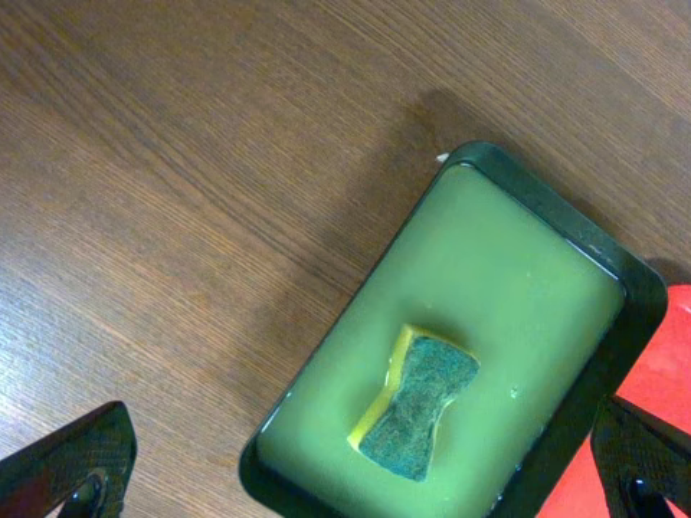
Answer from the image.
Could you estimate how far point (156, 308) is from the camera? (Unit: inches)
12.6

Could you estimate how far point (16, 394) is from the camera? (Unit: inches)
12.3

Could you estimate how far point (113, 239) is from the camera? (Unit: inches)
12.5

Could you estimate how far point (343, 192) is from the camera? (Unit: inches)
13.1

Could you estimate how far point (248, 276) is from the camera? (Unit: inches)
12.8

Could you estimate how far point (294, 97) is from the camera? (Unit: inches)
13.1

